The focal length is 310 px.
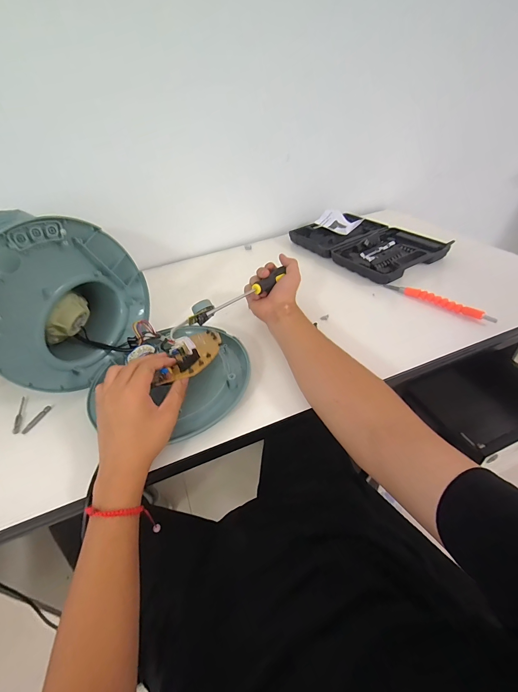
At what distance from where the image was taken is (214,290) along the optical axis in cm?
70.3

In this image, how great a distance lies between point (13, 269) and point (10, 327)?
0.246 ft

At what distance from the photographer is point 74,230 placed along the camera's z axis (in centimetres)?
44.3

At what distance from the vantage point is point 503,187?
92.5 cm

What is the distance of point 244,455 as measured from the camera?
1.19 metres

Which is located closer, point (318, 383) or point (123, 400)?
point (123, 400)

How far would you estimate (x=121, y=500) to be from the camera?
31.5 cm

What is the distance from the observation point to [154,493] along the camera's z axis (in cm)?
102.0

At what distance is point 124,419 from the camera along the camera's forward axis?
0.35 m

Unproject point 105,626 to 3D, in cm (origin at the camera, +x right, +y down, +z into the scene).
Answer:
(-12.7, 23.3, 25.9)

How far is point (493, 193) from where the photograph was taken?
0.92m

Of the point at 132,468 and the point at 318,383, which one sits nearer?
the point at 132,468

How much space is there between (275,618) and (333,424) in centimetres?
20.7

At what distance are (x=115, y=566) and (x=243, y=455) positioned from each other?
0.92 metres

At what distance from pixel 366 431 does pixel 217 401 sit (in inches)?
8.12

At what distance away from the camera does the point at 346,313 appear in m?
0.58

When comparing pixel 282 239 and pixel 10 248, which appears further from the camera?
pixel 282 239

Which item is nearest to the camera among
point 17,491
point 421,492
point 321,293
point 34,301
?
point 421,492

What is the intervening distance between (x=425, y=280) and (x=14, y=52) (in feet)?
4.52

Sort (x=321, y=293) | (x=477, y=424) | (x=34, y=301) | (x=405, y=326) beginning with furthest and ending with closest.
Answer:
(x=477, y=424)
(x=321, y=293)
(x=405, y=326)
(x=34, y=301)

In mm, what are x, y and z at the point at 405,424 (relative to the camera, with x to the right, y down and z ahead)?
(154, 82, 326)

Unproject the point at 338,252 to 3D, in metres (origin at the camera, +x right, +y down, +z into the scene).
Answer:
(0.184, -0.216, 0.719)

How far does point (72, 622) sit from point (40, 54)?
1399 millimetres
